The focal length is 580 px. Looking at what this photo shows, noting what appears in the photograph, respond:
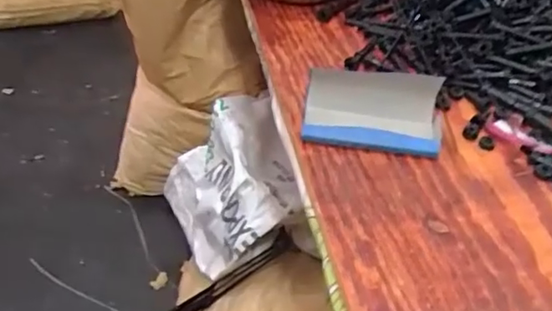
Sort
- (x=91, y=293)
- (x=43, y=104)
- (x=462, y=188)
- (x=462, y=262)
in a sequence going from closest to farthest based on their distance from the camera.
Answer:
(x=462, y=262), (x=462, y=188), (x=91, y=293), (x=43, y=104)

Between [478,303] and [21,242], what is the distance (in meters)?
1.385

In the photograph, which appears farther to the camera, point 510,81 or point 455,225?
point 510,81

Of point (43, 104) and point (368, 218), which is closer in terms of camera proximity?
point (368, 218)

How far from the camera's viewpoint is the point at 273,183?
1.023 m

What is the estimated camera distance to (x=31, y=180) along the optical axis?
68.14 inches

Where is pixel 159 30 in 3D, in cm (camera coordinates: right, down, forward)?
(-24.7, -26.4, 123.0)

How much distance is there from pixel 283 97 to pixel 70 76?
64.06 inches

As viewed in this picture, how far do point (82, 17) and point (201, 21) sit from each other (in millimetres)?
1390

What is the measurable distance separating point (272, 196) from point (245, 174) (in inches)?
2.50

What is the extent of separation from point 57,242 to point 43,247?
0.036 meters

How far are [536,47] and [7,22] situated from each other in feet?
7.505

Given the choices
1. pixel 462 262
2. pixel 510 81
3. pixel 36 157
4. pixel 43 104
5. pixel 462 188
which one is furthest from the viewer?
pixel 43 104

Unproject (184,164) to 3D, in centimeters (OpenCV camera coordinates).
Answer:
(-19.8, 1.9, 125.9)

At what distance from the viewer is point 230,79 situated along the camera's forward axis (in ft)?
4.377

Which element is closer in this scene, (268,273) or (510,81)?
(510,81)

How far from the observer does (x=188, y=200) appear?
123.7cm

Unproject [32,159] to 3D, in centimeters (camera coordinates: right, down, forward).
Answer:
(-76.7, 1.2, 183.0)

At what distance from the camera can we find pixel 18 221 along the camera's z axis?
5.380ft

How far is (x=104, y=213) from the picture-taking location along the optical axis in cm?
165.3

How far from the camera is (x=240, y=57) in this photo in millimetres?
1324

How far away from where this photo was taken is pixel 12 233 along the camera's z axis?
5.298ft

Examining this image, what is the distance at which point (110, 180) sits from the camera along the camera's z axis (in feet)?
5.667
